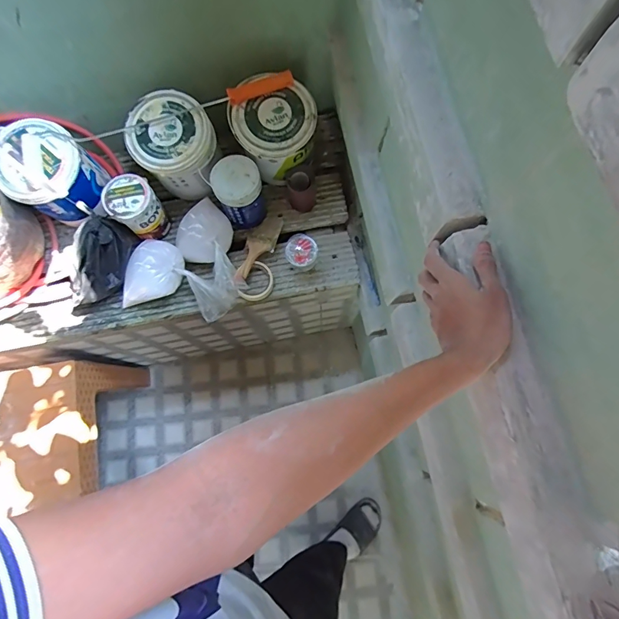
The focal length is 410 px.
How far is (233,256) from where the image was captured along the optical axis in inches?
41.20

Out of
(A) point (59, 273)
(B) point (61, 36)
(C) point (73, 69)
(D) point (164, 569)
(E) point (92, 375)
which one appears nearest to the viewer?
(D) point (164, 569)

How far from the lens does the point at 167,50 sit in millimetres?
919

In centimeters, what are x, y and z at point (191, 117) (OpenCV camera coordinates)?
(-25.6, -41.5, 88.4)

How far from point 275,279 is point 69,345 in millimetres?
538

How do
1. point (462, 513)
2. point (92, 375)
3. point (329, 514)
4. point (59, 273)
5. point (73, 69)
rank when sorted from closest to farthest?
point (462, 513) → point (73, 69) → point (59, 273) → point (92, 375) → point (329, 514)

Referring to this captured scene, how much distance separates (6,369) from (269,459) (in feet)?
3.530

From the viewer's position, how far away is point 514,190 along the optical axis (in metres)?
0.390

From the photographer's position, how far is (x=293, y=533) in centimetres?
136.5

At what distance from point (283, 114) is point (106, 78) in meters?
0.431

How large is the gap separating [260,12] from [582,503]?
3.190 ft

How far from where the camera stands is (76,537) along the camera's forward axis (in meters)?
0.227

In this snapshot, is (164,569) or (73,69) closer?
(164,569)

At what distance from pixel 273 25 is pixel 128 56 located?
33.5 centimetres

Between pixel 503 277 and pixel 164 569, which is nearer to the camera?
pixel 164 569

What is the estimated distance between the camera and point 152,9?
84.6 centimetres

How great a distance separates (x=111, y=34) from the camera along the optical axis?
33.54 inches

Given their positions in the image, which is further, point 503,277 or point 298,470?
point 503,277

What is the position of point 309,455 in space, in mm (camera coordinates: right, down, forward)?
(0, 107, 302)

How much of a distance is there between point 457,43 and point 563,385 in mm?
372

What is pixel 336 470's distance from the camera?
1.049 ft

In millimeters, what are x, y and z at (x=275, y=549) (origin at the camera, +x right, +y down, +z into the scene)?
(-112, 778, 1340)

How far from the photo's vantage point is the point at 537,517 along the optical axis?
0.376m
